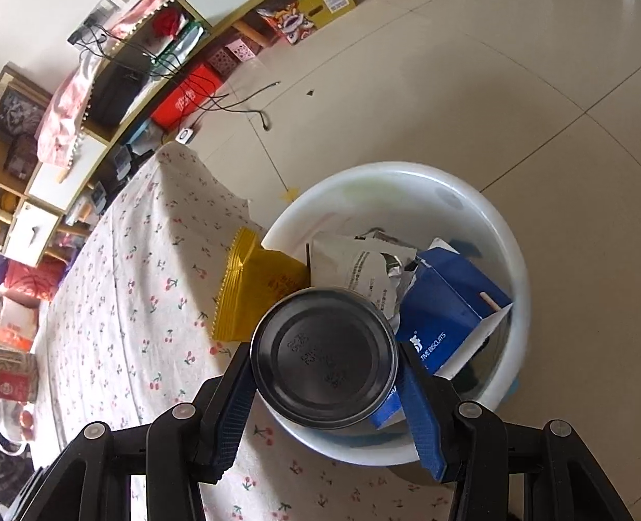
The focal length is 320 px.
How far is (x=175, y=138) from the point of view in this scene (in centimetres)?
102.7

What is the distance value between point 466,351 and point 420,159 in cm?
48.0

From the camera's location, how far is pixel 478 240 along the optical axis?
17.8 cm

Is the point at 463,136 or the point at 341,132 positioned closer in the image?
the point at 463,136

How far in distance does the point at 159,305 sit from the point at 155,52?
1.003 meters

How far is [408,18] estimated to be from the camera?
0.699 metres

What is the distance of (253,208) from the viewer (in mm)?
705

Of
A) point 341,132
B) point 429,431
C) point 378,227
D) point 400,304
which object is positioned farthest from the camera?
point 341,132

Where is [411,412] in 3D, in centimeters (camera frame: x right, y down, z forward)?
(2.8, 4.7, 8.8)

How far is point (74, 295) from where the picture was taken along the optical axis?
1.246 feet

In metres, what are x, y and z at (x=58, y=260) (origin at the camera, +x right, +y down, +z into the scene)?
(-1.375, -0.011, 1.262)

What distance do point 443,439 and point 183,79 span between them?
122.9 centimetres

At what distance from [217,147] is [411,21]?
67.6 centimetres

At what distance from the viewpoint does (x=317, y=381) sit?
0.107m

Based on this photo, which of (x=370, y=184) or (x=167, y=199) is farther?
(x=167, y=199)

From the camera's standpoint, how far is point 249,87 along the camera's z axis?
2.988 feet

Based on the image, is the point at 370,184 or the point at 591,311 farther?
the point at 591,311

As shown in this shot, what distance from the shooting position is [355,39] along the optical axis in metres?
0.760

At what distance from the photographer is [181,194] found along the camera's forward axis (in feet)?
1.125

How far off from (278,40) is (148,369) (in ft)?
3.754

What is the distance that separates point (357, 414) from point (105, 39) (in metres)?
1.196

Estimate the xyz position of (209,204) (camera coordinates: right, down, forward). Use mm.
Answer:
(-143, -73, 392)

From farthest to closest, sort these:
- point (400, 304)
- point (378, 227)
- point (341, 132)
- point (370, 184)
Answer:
point (341, 132)
point (378, 227)
point (370, 184)
point (400, 304)
